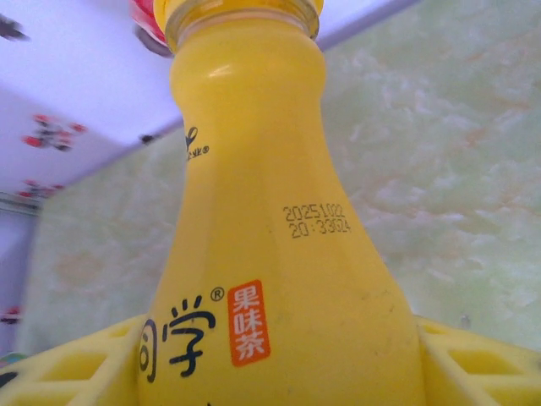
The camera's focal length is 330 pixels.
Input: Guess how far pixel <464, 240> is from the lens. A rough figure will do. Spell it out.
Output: Ten inches.
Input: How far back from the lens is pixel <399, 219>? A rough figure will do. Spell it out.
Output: Eleven inches.
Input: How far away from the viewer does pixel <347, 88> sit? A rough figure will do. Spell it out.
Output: Thirteen inches.
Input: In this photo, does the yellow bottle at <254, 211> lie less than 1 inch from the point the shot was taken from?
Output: No.
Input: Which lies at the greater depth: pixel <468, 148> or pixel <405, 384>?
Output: Pixel <468, 148>.
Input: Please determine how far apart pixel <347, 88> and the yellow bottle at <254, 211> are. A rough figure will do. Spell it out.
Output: Twelve inches.
